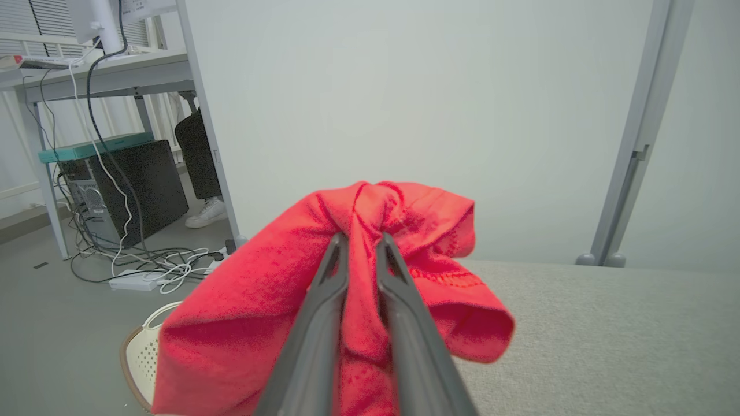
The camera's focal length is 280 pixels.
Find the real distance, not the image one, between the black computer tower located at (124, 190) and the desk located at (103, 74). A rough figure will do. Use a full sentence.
From the black computer tower located at (124, 190) to the desk located at (103, 74) it is 0.78 meters.
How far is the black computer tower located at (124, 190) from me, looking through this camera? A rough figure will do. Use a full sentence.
Seen from the camera, the black computer tower located at (124, 190) lies at a depth of 1.37 meters.
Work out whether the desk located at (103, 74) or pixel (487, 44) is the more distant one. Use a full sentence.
Comparing pixel (487, 44) and the desk located at (103, 74), the more distant object is the desk located at (103, 74).
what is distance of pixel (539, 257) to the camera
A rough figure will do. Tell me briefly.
The distance from the camera to pixel (539, 257) is 0.72 meters.
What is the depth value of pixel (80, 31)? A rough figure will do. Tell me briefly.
Pixel (80, 31) appears at a camera distance of 0.80 meters.
